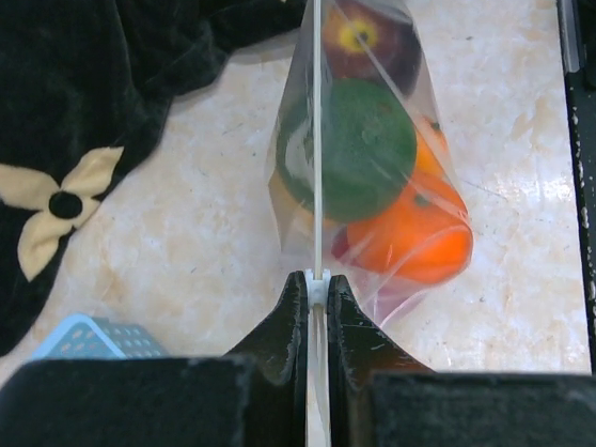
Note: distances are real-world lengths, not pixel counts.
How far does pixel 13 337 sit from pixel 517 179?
519mm

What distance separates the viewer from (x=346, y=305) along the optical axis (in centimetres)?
11.2

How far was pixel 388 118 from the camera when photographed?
0.225 m

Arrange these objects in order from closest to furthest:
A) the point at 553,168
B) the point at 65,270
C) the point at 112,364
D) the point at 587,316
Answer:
the point at 112,364, the point at 587,316, the point at 553,168, the point at 65,270

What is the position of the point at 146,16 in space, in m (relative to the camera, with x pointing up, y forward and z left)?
(0.184, 0.380, 0.134)

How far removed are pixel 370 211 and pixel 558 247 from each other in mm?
236

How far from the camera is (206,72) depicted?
1.438 feet

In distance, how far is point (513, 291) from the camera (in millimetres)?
356

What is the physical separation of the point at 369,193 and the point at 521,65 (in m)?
0.292

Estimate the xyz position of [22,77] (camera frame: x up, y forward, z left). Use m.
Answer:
(0.119, 0.352, 0.224)

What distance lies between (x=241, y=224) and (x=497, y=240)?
0.798 ft

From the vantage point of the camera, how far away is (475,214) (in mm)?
378

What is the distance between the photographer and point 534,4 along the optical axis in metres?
0.411

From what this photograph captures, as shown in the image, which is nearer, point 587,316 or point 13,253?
point 587,316

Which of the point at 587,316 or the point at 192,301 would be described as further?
the point at 192,301

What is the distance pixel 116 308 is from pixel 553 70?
0.494 metres

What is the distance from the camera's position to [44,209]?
0.424 m

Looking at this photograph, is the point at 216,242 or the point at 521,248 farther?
the point at 216,242

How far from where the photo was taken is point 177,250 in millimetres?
430

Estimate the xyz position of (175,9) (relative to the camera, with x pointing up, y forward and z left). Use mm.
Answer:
(195, 387, 111)

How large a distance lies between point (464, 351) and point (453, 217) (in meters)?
0.175

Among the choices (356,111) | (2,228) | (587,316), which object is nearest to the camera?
(356,111)

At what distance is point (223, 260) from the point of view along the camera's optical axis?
1.371 feet
